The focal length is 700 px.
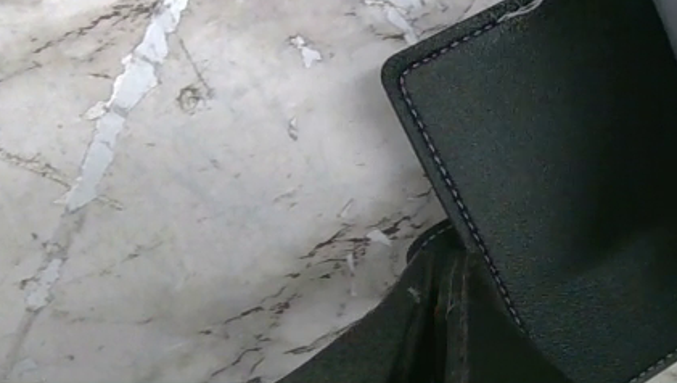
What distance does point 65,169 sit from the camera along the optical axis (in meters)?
0.183

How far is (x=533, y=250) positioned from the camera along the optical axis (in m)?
0.159

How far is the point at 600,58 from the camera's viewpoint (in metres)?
0.156

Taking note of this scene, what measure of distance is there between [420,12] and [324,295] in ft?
0.254

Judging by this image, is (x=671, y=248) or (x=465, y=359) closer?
(x=465, y=359)

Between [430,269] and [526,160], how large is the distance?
43 millimetres

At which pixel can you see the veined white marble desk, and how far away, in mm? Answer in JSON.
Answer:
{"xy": [29, 29], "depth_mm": 176}

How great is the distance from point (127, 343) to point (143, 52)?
7.4 cm

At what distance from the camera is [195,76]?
177mm

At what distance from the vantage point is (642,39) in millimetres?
158

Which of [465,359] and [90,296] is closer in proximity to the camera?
[465,359]

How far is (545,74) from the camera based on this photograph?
0.155 m

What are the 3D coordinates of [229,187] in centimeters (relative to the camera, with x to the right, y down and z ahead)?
(-2.6, -0.1, 18.3)

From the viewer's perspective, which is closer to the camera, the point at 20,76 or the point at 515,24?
the point at 515,24

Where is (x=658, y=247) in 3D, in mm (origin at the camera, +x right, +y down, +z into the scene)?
(80, 14, 163)

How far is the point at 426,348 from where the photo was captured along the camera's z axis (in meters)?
0.096

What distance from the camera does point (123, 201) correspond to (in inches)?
7.25

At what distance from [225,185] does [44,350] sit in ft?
0.203
